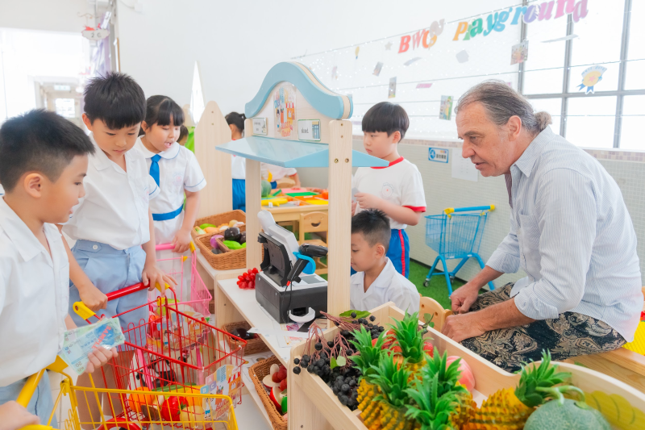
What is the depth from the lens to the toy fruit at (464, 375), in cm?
117.5
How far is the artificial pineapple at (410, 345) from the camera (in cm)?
117.3
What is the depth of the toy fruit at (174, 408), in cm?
151.6
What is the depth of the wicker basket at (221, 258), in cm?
256.4
